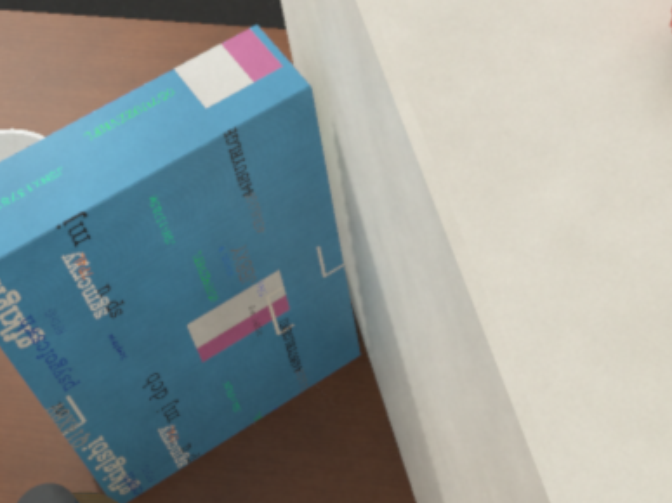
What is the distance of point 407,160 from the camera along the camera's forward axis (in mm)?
357

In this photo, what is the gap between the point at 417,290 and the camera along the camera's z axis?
42.0 centimetres

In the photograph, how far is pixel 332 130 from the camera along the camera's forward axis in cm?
58.2

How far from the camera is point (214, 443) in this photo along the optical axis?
752 mm

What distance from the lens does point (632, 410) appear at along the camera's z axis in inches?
11.28
